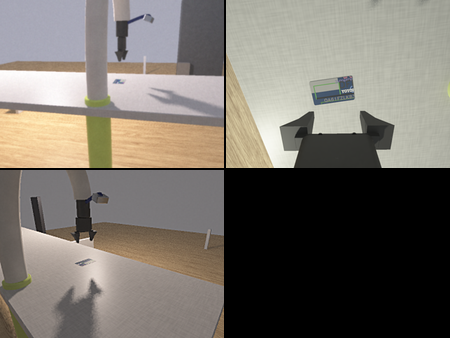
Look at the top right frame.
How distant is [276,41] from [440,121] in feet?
1.285

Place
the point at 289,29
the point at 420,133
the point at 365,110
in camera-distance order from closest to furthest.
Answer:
1. the point at 289,29
2. the point at 365,110
3. the point at 420,133

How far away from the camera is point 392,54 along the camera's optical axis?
0.904ft

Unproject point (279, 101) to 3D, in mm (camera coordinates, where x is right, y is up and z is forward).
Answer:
(-121, -36, 304)

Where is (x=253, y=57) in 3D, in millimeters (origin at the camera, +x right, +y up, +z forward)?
(-153, 49, 266)

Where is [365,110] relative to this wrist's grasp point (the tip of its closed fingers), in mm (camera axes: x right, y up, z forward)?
(61, -17, 123)

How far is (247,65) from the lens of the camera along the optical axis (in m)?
0.272

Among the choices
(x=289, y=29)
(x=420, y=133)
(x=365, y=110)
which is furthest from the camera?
(x=420, y=133)

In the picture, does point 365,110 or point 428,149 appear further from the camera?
point 428,149

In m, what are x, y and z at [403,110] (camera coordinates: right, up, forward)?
(0.146, -0.059, 0.326)

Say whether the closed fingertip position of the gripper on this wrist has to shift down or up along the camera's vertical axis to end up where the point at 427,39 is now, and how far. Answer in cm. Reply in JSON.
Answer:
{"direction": "up", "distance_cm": 12.3}

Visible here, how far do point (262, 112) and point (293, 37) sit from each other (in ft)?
0.565

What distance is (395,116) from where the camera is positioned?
0.331 meters

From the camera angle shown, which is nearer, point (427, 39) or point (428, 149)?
point (427, 39)

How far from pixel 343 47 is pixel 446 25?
0.187 m

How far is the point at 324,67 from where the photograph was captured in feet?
0.918

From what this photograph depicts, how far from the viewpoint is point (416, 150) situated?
14.78 inches

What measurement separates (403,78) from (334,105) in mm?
150

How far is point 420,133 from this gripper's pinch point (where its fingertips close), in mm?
265

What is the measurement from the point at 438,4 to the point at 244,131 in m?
1.283

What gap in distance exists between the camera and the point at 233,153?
1150 mm

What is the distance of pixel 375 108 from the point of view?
32.1 cm

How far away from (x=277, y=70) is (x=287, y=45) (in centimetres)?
5.2

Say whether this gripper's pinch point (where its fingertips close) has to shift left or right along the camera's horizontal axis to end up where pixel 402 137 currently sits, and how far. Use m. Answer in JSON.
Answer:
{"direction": "right", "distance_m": 0.159}

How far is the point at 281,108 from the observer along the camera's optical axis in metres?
0.310

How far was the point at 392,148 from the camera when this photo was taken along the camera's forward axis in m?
0.368

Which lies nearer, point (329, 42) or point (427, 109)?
point (329, 42)
